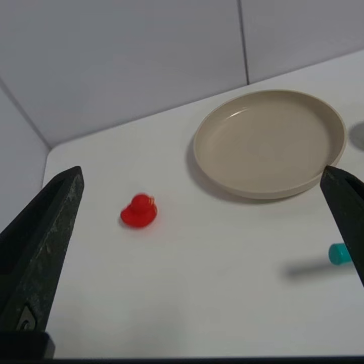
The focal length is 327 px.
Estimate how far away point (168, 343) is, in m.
0.35
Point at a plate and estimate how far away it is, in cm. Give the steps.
Position in the image: (269, 141)
Edge pixels: (193, 144), (345, 144)
Span in pixels = 345 - 193 = 152 px
Physical span ~ 20.6 cm
Distance from the camera = focal length * physical span / span in pixels = 327 * 20.6 / 152 = 44.3 cm
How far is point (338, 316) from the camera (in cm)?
32.5
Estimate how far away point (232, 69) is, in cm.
58.1
